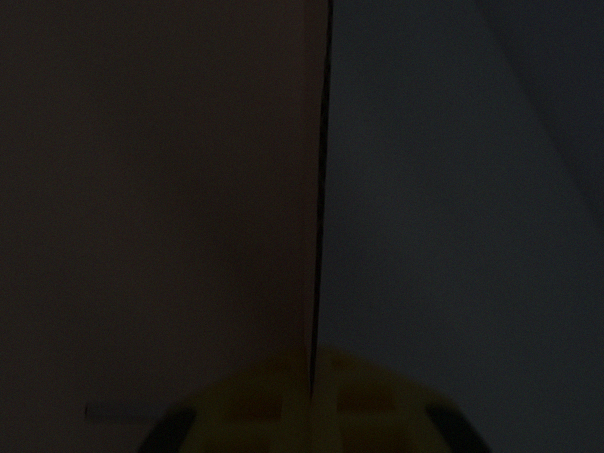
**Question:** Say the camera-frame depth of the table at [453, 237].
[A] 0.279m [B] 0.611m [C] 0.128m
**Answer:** A

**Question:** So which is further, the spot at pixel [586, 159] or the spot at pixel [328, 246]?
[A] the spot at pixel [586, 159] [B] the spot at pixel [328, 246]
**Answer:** A

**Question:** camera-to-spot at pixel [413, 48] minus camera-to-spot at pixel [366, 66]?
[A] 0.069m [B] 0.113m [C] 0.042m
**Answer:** C

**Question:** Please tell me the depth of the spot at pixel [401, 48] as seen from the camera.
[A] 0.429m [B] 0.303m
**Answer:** B

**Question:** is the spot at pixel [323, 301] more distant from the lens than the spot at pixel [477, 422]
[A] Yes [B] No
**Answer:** B

